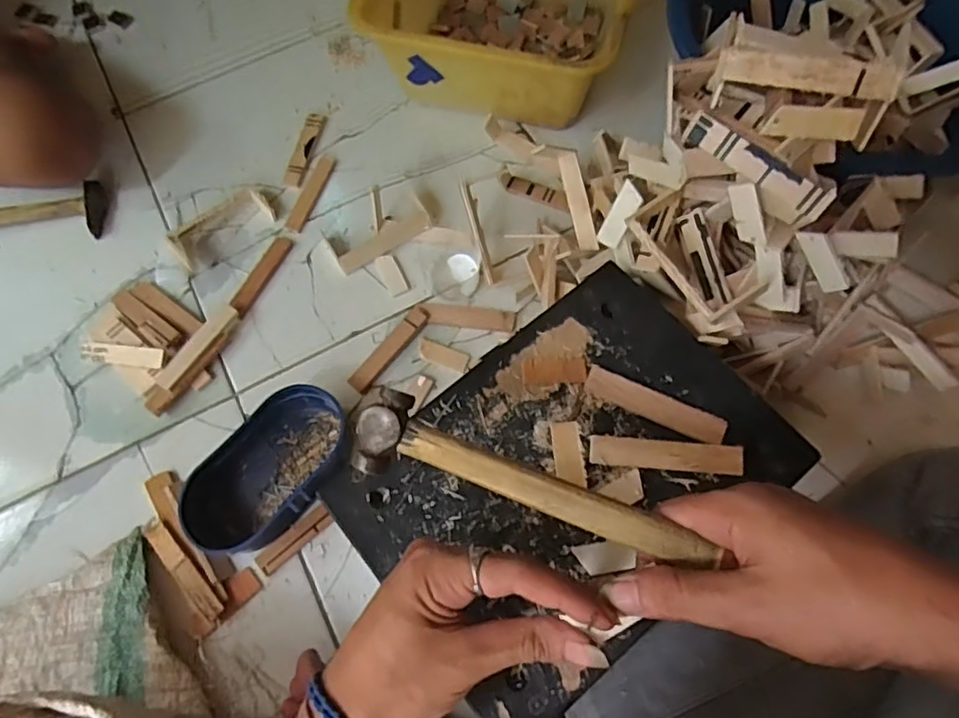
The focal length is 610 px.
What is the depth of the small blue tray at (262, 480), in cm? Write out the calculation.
Edge pixels: (191, 543), (338, 401)
Real span ≈ 17.9 cm
Span in pixels = sqrt((338 - 191)^2 + (543 - 401)^2) = 204 px
Depth = focal length * real span / span in pixels = 610 * 17.9 / 204 = 53.5 cm
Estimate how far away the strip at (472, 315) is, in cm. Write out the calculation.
Edge pixels: (418, 307), (516, 318)
Real span ≈ 9.7 cm
Span in pixels = sqrt((516 - 418)^2 + (318 - 307)^2) = 99 px
Depth = focal length * real span / span in pixels = 610 * 9.7 / 99 = 59.8 cm
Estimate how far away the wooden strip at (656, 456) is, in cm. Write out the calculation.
Edge pixels: (589, 449), (743, 462)
Real span ≈ 10.4 cm
Span in pixels = sqrt((743 - 589)^2 + (462 - 449)^2) = 155 px
Depth = focal length * real span / span in pixels = 610 * 10.4 / 155 = 40.9 cm
